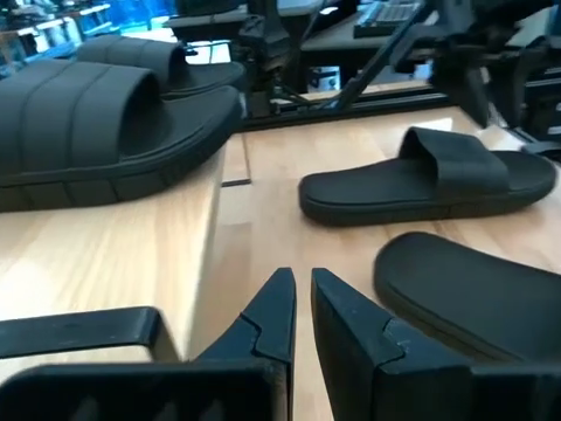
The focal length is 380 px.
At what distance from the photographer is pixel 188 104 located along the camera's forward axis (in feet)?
0.810

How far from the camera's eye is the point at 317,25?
1016mm

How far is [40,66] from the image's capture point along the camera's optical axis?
0.221m

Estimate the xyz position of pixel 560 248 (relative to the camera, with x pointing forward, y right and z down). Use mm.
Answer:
(347, 252, 34)

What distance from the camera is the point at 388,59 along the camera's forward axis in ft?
2.095

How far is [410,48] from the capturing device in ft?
1.222

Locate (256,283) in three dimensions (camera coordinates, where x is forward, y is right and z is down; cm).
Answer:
(35.2, -2.3, 6.8)

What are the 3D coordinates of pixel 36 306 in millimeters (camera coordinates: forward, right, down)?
(141, -94, 37)

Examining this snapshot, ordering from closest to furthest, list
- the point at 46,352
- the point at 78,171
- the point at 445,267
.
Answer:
the point at 46,352 → the point at 78,171 → the point at 445,267

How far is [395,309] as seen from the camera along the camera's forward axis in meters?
0.282

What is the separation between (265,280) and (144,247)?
201mm

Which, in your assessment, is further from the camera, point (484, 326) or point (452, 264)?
point (452, 264)

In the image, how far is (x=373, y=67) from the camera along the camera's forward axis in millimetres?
647

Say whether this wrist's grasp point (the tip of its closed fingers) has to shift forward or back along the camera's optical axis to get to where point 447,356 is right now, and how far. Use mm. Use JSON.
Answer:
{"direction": "back", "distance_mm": 49}

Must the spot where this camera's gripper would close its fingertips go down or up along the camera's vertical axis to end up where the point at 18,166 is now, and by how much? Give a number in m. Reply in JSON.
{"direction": "up", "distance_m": 0.043}

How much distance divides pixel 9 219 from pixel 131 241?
84 mm

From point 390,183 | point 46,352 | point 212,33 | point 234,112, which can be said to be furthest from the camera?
point 212,33

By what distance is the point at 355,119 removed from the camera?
671 mm

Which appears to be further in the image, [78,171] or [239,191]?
[239,191]

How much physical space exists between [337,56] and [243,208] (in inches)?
23.71

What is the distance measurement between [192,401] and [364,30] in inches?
38.70

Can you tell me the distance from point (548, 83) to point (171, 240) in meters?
0.746

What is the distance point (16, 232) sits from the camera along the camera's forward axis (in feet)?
0.620

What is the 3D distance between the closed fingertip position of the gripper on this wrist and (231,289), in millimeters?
251

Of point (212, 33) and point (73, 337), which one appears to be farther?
point (212, 33)

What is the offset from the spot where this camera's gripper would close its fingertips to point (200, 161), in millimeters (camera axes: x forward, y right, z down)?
(101, -51, -47)

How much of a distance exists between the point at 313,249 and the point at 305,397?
15.7 cm
